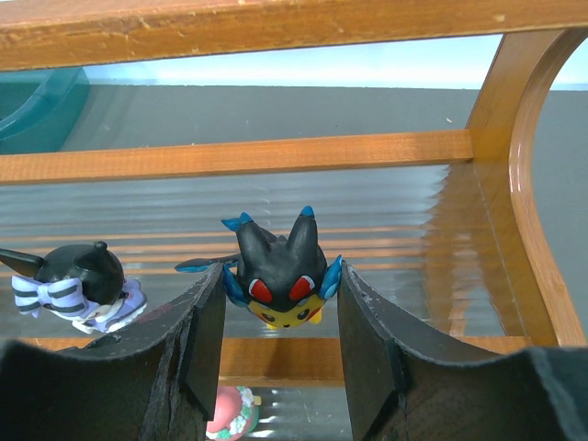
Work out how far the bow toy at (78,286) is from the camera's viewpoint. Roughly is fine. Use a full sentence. Looking through the camera, the bow toy at (78,286) is about 14 centimeters away.
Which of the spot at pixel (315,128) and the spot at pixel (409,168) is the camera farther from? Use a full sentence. Between the spot at pixel (315,128) and the spot at pixel (409,168), the greater distance from the camera belongs to the spot at pixel (315,128).
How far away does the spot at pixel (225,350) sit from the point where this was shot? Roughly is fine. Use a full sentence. The distance from the camera to the spot at pixel (225,350) is 16 centimeters.
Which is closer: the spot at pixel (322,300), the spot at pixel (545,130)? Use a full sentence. Depth-wise, of the spot at pixel (322,300) and the spot at pixel (545,130), the nearer is the spot at pixel (322,300).
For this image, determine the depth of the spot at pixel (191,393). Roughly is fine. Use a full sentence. Measured from the camera, the spot at pixel (191,393) is 9 centimeters away.
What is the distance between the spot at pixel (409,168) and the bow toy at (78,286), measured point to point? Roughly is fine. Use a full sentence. The distance separating the spot at pixel (409,168) and the bow toy at (78,286) is roughly 19 centimeters.
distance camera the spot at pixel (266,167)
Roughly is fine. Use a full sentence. From where the picture was taken, the spot at pixel (266,167) is about 22 centimeters away.
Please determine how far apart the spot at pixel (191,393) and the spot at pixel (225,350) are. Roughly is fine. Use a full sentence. The spot at pixel (191,393) and the spot at pixel (225,350) are 8 centimeters apart.
